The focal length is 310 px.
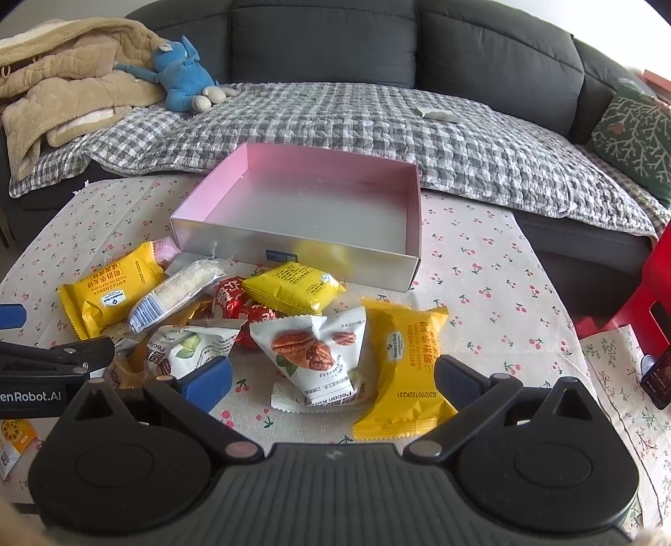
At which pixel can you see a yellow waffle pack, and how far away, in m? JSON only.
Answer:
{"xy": [109, 290], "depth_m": 0.233}

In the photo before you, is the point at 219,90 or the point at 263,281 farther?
the point at 219,90

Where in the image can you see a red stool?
[646, 290]

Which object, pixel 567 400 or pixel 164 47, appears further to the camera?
pixel 164 47

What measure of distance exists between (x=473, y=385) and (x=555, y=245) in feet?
1.761

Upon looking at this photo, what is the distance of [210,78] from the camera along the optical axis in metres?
0.658

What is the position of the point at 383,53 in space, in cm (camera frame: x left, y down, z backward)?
(-14.9, -67.0, -71.3)

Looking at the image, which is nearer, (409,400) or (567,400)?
(567,400)

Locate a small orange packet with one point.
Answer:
(13, 433)

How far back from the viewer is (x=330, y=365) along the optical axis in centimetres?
18.5

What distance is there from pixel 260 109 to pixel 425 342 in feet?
1.771

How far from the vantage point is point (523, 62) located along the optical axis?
634mm

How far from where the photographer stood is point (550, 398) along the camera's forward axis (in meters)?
0.066

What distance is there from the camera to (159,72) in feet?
2.057

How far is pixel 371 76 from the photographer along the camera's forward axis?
0.745 m

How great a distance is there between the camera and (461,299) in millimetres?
293

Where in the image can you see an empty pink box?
[413,219]

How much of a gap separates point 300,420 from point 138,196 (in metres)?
0.435

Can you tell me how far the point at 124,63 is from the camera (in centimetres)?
63.3

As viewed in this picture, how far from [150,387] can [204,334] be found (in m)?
0.124

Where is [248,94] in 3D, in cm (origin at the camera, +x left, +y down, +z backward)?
(21.8, -49.6, -68.4)
